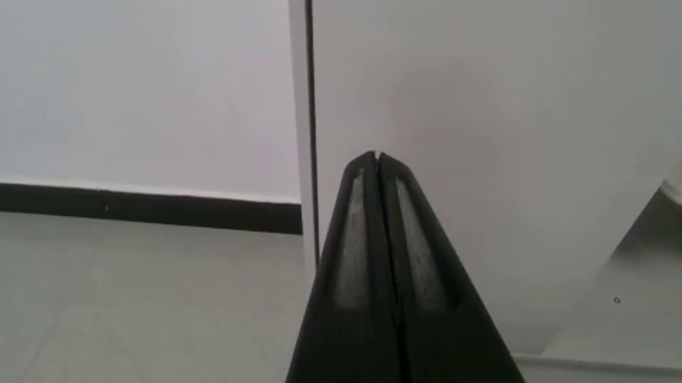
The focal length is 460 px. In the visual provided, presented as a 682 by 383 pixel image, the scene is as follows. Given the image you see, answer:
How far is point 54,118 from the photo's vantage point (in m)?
0.60

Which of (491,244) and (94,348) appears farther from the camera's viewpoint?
(94,348)

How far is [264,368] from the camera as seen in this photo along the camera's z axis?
0.57 metres

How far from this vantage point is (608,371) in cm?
54.8

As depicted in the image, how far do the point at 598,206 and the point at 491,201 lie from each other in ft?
0.23

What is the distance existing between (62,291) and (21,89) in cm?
28.1

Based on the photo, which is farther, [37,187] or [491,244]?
[37,187]

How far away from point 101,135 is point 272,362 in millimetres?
380

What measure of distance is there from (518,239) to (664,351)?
10.87 inches

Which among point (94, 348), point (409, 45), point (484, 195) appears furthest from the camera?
point (94, 348)

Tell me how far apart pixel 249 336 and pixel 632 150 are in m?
0.49

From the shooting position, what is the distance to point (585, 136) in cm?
26.3

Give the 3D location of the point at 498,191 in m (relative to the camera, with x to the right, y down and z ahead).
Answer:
(0.102, 0.000, 0.298)

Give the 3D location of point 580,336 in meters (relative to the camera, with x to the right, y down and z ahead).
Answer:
(0.248, 0.150, 0.474)

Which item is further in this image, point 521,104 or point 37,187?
point 37,187

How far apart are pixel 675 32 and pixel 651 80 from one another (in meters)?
0.03

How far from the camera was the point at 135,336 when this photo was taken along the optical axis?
60.1 centimetres

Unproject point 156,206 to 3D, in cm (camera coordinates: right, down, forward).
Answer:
(-28.0, 2.3, 68.8)

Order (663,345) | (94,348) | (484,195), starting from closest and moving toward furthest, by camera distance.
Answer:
(484,195) → (663,345) → (94,348)

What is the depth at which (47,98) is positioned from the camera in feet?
1.91

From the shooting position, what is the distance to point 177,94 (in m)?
0.56

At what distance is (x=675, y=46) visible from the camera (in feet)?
0.73

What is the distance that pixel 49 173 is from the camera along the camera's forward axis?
2.210 feet
